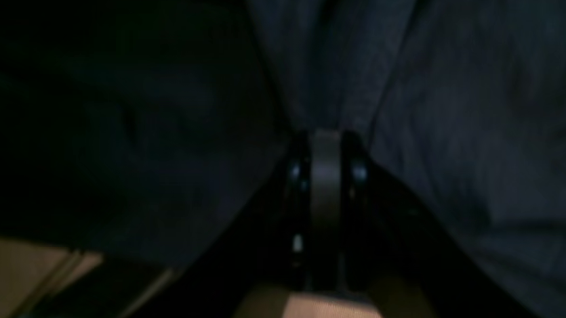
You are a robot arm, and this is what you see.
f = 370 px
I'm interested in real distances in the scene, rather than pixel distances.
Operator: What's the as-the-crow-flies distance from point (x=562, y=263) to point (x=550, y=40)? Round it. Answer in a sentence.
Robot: The distance separating point (x=562, y=263) and point (x=550, y=40) is roughly 11 centimetres.
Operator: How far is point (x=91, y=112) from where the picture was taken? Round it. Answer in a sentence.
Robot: Point (x=91, y=112) is at a depth of 19 centimetres.
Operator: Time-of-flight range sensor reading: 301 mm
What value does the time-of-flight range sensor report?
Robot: The time-of-flight range sensor reports 301 mm.
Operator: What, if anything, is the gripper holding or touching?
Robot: The gripper appears to be touching dark, creased fabric near the centre of the view.
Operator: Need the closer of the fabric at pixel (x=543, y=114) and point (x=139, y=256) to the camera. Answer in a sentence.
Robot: Between point (x=139, y=256) and the fabric at pixel (x=543, y=114), the nearer to the camera turns out to be the fabric at pixel (x=543, y=114).
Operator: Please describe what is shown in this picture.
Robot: The picture is a dim, blurry close-up of dark, creased fabric filling most of the view, with a small strip of a lighter, brownish surface visible along the bottom edge.
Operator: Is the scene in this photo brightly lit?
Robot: No, the scene is quite dark.
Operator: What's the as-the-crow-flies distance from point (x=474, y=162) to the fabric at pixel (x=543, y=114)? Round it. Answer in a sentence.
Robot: The distance of point (x=474, y=162) from the fabric at pixel (x=543, y=114) is about 4 centimetres.
